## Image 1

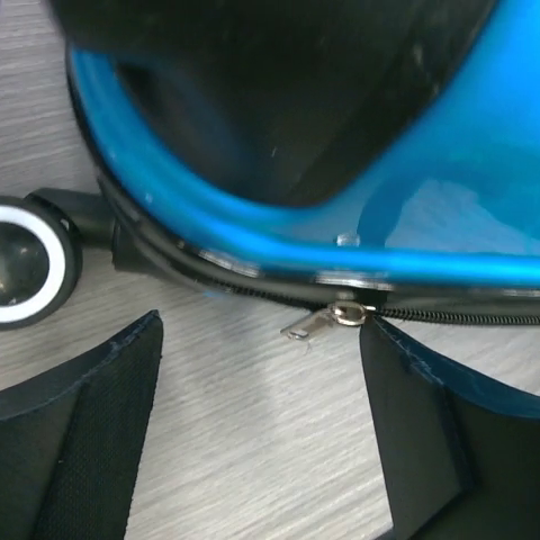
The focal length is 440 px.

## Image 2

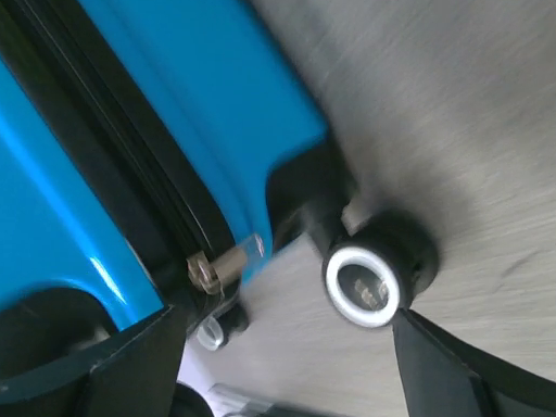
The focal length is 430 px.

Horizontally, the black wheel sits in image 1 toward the left.
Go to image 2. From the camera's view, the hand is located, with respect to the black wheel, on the left.
